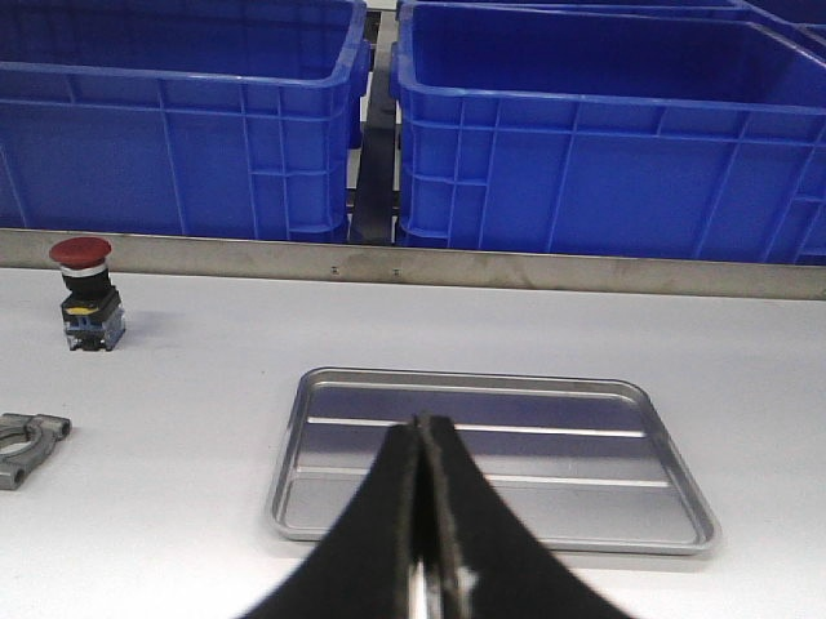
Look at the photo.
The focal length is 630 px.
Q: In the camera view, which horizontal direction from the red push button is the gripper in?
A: Right
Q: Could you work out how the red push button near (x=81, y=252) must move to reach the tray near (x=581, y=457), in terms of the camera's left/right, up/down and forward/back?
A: 12.9 in right / 5.0 in down / 2.0 in back
